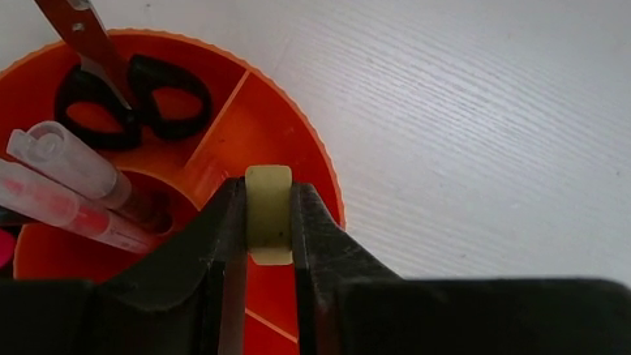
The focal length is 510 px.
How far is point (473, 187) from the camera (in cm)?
28.0
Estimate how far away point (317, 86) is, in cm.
27.0
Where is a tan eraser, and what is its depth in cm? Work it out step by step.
Position in the image: (269, 222)
Opposite edges: (269, 165), (269, 265)
Span in the image = 265 - 165 = 100 px
Real span: about 2.7 cm
Depth = focal length * real span / span in the image = 510 * 2.7 / 100 = 13.8 cm
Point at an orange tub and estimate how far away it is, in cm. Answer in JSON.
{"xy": [309, 157], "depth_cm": 18.4}
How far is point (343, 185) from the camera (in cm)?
27.5
